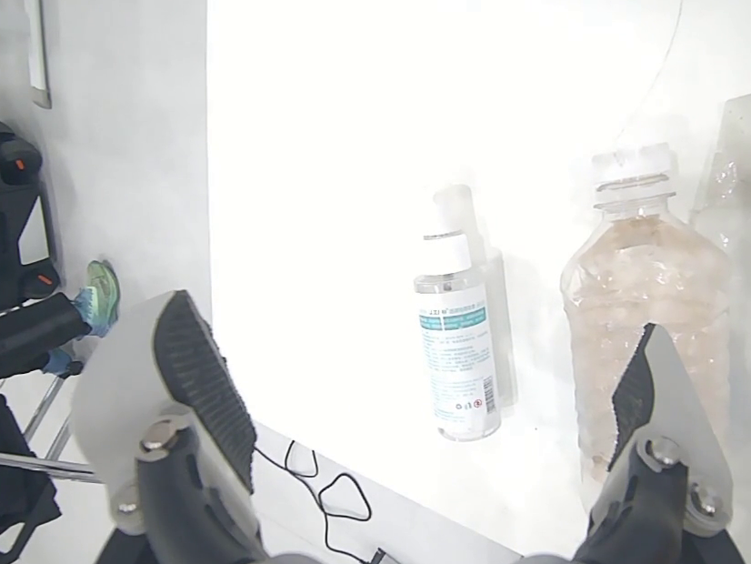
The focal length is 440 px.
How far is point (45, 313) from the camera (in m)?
1.31
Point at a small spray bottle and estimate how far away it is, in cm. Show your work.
Pixel: (451, 291)
Endpoints: (436, 199), (473, 439)
Size in the image = √((473 − 436)² + (439 − 199)²) = 243 px
Physical size ≈ 13.3 cm
Distance = focal length × physical size / size in the image = 440 × 13.3 / 243 = 24.1 cm
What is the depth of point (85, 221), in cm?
143.0
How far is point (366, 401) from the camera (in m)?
0.32
